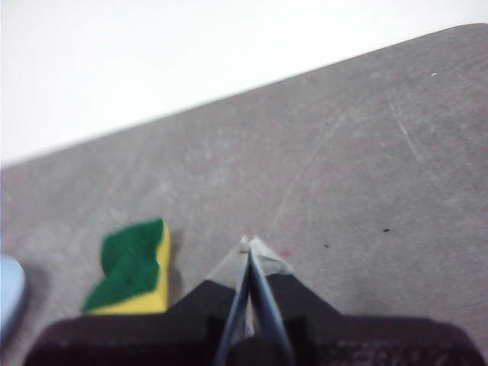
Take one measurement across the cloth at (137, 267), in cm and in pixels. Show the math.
Actual size ~ 6.3 cm
Opposite edges: (101, 265), (168, 269)
Apparent size = sqrt((168 - 101)**2 + (269 - 265)**2) = 67 px
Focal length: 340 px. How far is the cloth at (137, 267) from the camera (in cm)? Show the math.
Distance from the camera = focal length * actual size / apparent size = 340 * 6.3 / 67 = 32.0 cm
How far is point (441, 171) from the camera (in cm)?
34.1
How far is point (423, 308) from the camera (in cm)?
23.2
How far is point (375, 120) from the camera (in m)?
0.469
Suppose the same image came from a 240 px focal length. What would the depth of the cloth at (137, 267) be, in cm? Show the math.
Distance from the camera = focal length * actual size / apparent size = 240 * 6.3 / 67 = 22.6 cm
